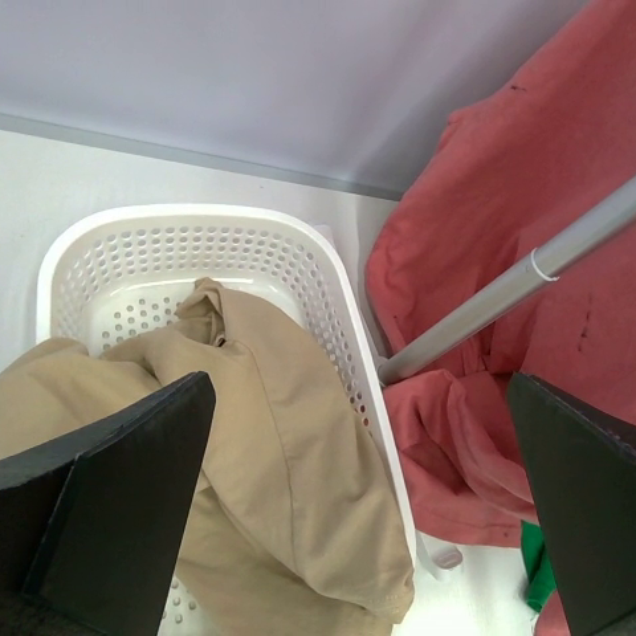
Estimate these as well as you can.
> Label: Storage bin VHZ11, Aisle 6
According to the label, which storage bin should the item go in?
The item should go in storage bin VHZ11.
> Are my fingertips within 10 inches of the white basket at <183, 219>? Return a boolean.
False
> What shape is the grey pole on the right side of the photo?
A straight cylinder
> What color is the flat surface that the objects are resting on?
White
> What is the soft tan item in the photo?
A piece of cloth or clothing
